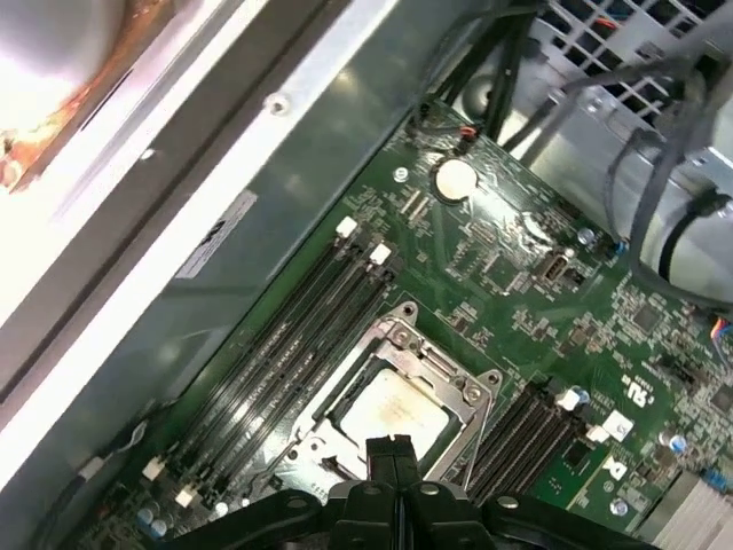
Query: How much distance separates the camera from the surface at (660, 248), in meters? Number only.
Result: 0.246
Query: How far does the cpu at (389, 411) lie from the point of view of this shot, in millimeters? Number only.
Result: 223
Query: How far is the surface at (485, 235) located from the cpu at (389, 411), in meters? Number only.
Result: 0.101
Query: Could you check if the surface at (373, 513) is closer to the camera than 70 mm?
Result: No
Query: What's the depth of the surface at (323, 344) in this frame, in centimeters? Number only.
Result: 23.0
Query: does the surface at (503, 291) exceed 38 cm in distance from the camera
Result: No
